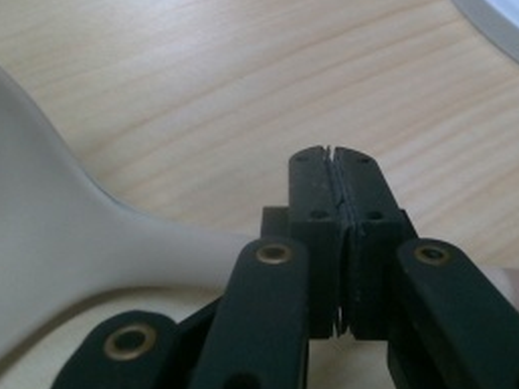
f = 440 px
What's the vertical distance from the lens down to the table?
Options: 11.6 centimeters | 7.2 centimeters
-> 11.6 centimeters
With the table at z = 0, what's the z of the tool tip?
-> 1.9 centimeters
